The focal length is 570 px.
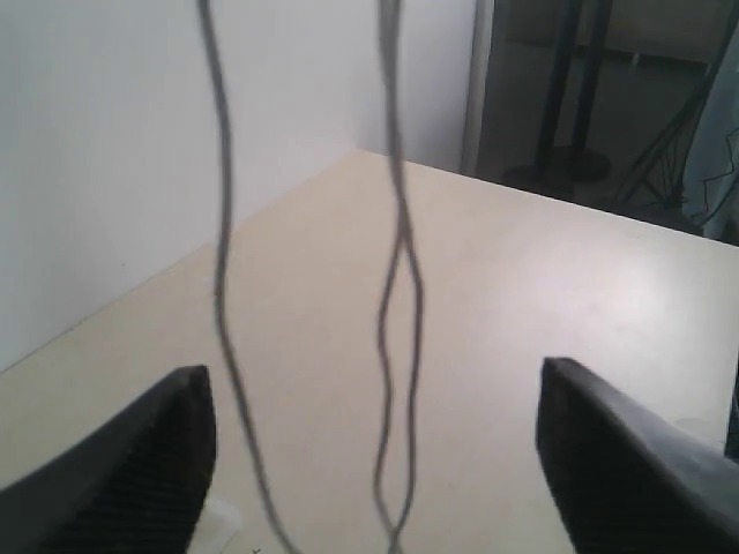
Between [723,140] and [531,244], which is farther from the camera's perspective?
[723,140]

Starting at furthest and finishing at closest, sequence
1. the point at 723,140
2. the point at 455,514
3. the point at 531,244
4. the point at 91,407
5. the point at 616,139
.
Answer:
the point at 616,139 > the point at 723,140 > the point at 531,244 > the point at 91,407 > the point at 455,514

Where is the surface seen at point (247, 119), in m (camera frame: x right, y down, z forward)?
(-0.181, -0.199, 0.860)

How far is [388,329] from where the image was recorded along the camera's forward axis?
2.317ft

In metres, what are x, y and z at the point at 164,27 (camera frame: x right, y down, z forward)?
(-0.245, -0.270, 0.691)

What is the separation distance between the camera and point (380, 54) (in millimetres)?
1127

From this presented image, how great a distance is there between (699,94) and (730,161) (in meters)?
0.740

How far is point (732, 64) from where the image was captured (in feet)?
6.598

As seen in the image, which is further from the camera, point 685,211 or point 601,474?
point 685,211

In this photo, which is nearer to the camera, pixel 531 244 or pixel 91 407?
pixel 91 407

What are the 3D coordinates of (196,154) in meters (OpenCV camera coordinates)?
(-0.239, -0.136, 0.797)

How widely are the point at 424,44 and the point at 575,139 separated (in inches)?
68.50

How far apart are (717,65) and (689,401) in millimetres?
1948

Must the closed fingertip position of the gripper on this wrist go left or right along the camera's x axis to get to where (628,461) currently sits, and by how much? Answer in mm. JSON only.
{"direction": "right", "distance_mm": 36}

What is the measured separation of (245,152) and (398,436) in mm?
507

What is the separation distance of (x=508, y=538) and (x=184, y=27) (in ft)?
2.196

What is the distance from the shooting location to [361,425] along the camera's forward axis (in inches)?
23.05

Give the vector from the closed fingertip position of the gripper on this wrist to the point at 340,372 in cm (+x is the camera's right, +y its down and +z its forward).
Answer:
(-3.3, 10.6, 52.7)

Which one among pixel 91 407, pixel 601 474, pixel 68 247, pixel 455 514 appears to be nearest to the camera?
pixel 601 474

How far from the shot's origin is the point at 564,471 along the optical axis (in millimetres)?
106

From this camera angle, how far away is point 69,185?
65.1cm

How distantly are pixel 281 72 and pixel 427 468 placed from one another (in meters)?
0.629

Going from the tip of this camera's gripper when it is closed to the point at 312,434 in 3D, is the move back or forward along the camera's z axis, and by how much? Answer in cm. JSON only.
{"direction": "forward", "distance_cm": 45.7}

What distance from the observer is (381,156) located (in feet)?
3.710

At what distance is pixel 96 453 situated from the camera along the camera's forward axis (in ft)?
0.272

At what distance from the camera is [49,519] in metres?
0.066

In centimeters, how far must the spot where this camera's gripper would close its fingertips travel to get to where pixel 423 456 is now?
46.9
